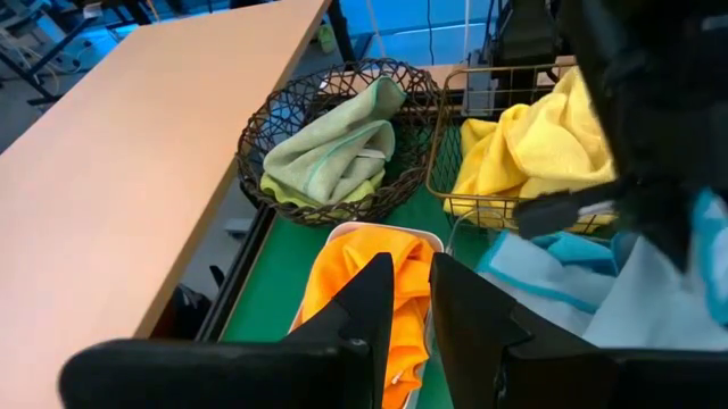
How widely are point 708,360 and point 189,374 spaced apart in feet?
0.160

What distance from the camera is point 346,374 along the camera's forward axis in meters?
0.040

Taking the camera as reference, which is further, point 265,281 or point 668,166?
point 265,281

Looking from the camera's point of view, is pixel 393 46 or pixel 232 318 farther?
pixel 393 46

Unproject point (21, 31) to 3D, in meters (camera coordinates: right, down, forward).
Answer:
(-2.942, -1.506, 3.109)

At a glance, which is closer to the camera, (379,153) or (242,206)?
(379,153)

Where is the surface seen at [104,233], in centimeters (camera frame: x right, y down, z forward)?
(-46.6, 4.5, 64.5)

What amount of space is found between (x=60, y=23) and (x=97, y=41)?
0.317 meters

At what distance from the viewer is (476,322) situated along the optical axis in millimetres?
67

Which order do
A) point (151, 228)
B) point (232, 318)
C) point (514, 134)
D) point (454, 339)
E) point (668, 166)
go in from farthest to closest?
1. point (151, 228)
2. point (232, 318)
3. point (514, 134)
4. point (668, 166)
5. point (454, 339)

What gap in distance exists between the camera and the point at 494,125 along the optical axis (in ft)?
1.640

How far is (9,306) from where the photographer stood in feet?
1.959

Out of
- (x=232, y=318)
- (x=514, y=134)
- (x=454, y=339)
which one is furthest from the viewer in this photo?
(x=232, y=318)

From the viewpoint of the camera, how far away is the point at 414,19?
2.474 meters

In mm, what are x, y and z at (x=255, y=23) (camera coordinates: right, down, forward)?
(-314, -520, 1027)

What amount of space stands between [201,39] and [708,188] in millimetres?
1194

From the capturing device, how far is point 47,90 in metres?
3.140

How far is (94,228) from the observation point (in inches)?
25.99

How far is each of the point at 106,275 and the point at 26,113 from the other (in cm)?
347.5

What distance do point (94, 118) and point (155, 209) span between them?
1.580ft

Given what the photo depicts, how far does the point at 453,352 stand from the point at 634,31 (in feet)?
0.617

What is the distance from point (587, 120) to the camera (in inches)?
15.05

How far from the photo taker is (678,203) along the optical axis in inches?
7.45
